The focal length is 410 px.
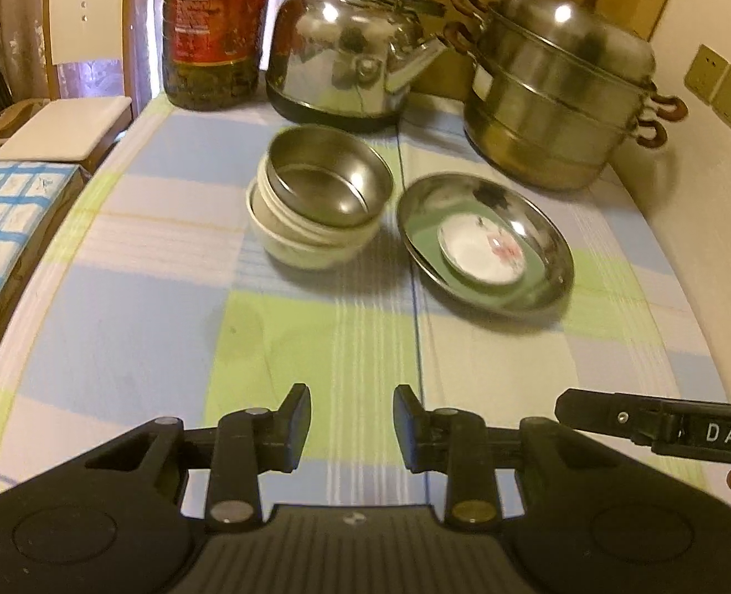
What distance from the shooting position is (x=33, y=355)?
27.8 centimetres

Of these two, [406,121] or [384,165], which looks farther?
[406,121]

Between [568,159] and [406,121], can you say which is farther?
[406,121]

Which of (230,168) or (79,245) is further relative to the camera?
(230,168)

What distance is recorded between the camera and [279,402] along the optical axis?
316mm

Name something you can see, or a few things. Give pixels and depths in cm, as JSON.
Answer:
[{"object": "stacked steamer pot", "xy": [557, 108], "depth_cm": 46.5}, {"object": "oil bottle", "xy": [214, 25], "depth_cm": 43.2}, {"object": "wide steel dish", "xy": [541, 230], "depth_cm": 47.5}, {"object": "small white flowered saucer", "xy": [480, 249], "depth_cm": 46.0}, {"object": "steel kettle", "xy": [353, 58], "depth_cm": 48.7}, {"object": "green square plate", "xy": [533, 269], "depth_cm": 44.8}]

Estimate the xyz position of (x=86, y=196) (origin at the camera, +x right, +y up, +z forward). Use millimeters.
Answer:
(-330, 118, 398)

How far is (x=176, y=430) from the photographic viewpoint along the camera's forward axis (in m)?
0.086

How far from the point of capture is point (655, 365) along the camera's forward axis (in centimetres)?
41.6

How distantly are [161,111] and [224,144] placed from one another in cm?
14.5

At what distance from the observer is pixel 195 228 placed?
1.330 ft

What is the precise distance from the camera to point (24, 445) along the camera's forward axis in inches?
9.12

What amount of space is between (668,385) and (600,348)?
0.119 m

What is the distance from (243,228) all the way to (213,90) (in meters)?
0.263

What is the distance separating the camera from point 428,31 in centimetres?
57.3

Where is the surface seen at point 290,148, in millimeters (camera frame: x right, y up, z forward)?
(-68, 135, 355)

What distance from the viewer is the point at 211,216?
1.381ft

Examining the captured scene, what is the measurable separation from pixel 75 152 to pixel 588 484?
1.305m
